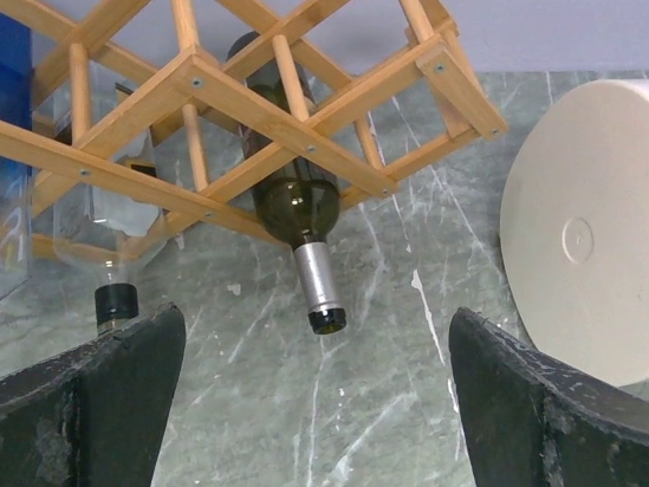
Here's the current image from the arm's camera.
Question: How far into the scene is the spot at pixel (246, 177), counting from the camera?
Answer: About 39.6 cm

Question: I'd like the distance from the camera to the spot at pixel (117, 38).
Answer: About 54.3 cm

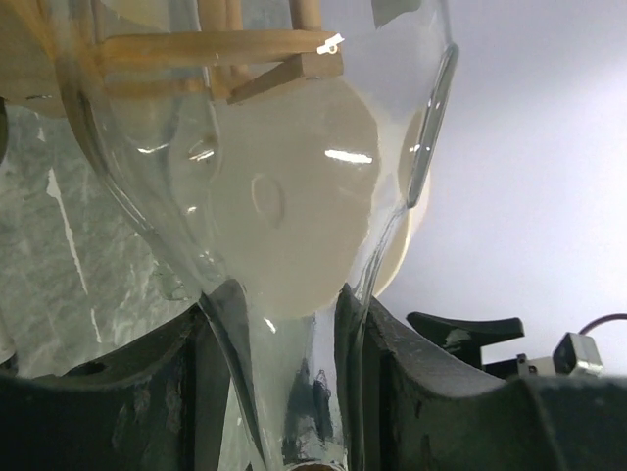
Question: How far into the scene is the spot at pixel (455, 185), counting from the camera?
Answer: About 85.7 cm

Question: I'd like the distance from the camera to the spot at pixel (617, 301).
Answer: About 82.9 cm

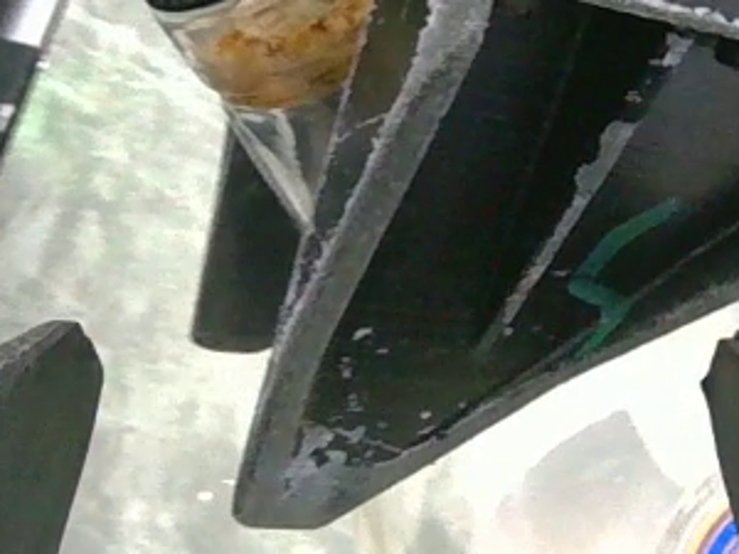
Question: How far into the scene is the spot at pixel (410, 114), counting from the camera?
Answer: About 9.8 cm

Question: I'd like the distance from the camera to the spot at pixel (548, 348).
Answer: About 13.0 cm

